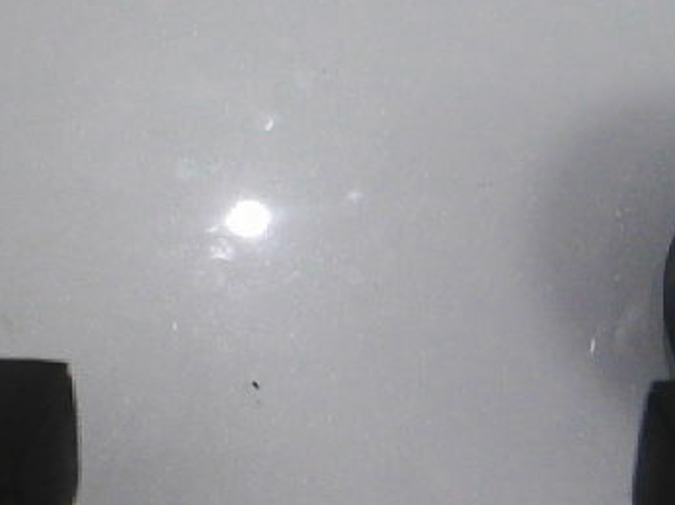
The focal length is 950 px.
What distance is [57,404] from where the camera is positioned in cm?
10.3

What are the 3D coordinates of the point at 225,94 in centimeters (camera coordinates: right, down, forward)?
(-5.2, -7.3, 44.1)

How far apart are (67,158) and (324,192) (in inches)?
4.49

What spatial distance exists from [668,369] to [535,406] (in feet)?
0.185

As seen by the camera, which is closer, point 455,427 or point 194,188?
point 455,427

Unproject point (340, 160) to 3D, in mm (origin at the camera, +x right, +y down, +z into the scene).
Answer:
(1, -41, 425)

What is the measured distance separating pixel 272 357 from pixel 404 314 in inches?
2.21

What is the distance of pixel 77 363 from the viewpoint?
1.248 ft

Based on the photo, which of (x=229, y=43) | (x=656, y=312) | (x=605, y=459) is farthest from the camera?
(x=229, y=43)

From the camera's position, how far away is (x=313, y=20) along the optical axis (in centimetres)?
46.1

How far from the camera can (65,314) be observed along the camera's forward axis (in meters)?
0.390

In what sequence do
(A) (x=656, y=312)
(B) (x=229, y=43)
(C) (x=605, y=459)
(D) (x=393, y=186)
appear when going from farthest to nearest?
1. (B) (x=229, y=43)
2. (D) (x=393, y=186)
3. (A) (x=656, y=312)
4. (C) (x=605, y=459)

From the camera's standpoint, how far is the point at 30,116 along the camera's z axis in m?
0.435

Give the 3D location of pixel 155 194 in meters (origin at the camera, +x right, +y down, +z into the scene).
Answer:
(-0.079, -0.025, 0.416)

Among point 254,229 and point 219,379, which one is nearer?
point 219,379

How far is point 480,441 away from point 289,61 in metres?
0.199

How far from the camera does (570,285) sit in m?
0.396

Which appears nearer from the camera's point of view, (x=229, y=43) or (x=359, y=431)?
(x=359, y=431)

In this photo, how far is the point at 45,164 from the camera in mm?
423

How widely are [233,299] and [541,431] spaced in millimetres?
133

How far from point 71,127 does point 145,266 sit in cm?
8.0

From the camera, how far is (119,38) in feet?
1.496

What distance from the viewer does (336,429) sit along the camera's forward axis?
0.368 meters
